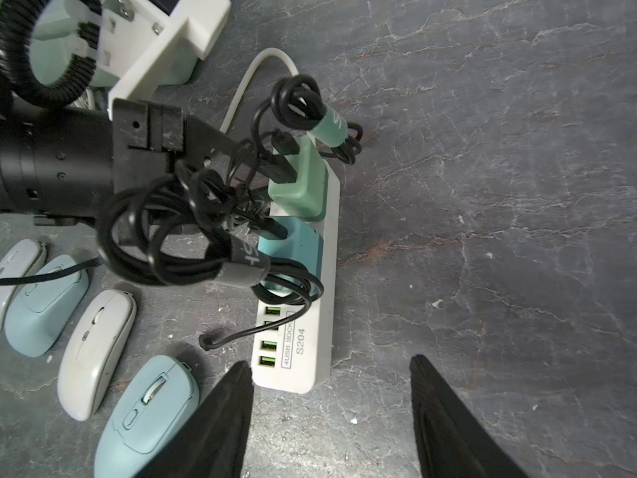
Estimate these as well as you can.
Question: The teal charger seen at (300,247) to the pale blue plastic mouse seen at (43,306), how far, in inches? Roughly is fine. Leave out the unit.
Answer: 12

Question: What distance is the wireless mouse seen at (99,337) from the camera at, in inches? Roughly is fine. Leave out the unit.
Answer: 10

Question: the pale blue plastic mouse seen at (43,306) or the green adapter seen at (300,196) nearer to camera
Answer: green adapter

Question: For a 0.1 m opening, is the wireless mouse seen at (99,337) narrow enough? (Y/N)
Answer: Y

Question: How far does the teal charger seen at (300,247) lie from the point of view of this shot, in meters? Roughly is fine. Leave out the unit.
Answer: 0.15

